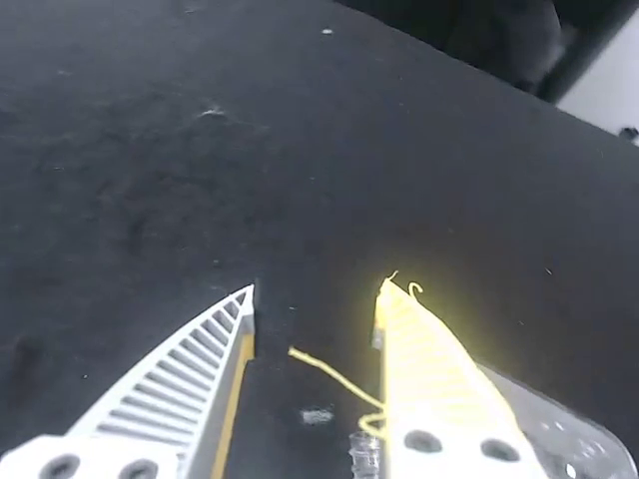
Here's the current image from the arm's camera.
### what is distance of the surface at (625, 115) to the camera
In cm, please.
140.5cm.

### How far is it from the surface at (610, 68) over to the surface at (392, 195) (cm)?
147.0cm.

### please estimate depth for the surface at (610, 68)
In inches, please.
54.1in.

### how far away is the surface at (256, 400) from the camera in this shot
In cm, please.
19.2cm.

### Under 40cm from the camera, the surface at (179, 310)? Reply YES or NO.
YES.

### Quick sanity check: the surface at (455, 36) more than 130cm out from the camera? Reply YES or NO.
NO.

